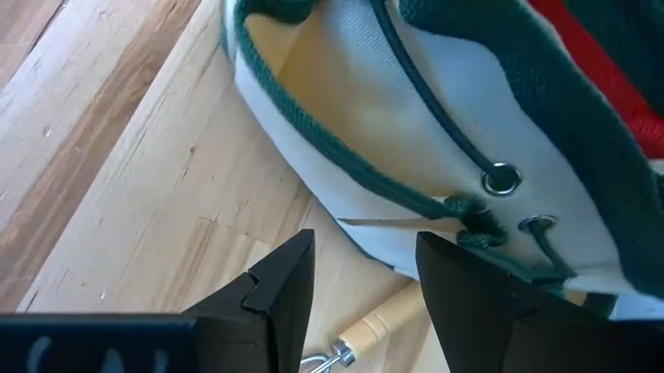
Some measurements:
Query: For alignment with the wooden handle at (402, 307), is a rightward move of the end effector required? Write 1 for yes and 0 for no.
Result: 1
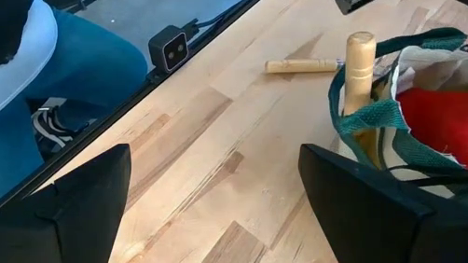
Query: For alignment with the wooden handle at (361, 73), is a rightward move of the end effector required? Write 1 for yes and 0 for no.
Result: 1
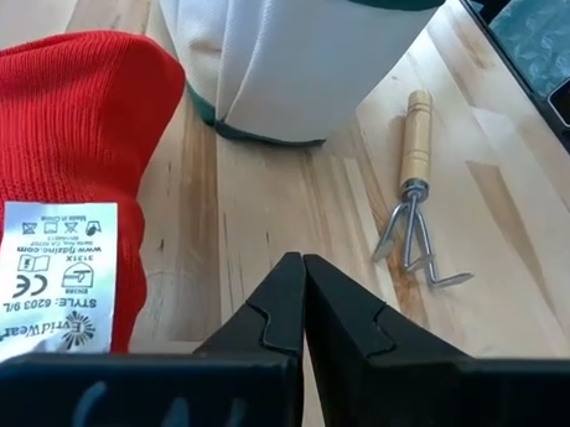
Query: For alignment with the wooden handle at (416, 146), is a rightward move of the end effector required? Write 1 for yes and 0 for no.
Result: 1
